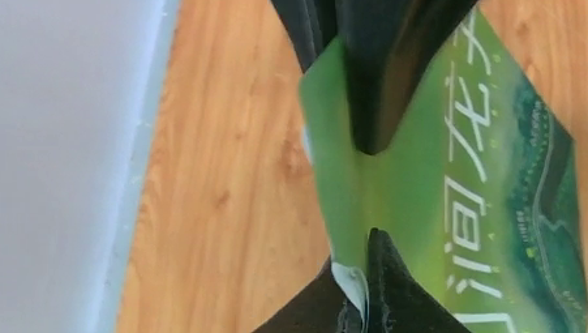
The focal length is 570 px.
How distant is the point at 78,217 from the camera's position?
524mm

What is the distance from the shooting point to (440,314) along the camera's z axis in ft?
0.292

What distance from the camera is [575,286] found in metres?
0.263

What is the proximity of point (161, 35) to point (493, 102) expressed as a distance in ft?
1.425

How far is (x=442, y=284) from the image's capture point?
0.185 m

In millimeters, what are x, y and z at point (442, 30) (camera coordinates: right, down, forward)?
(36, -33, 133)

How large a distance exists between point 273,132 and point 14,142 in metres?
0.201

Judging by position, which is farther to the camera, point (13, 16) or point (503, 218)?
point (13, 16)

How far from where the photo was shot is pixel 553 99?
0.385m

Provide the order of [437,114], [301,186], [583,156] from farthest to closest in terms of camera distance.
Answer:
[301,186] > [583,156] > [437,114]

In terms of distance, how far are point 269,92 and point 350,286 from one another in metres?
0.415

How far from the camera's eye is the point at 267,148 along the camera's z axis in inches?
19.18

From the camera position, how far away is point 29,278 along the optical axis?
18.94 inches

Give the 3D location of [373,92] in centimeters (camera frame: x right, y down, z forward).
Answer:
(1.8, -1.6, 12.4)

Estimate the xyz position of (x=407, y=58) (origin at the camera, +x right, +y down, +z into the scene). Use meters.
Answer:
(0.025, -0.024, 0.123)

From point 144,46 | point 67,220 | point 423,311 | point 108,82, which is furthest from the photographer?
point 144,46

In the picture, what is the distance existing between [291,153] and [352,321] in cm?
39.0

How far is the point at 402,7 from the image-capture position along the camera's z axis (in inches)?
3.84

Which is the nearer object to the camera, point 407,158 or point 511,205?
point 407,158

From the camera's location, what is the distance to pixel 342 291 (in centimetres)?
10.1

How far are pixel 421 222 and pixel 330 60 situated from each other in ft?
0.252

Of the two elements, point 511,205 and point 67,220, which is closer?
point 511,205

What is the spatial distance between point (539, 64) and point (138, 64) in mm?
385
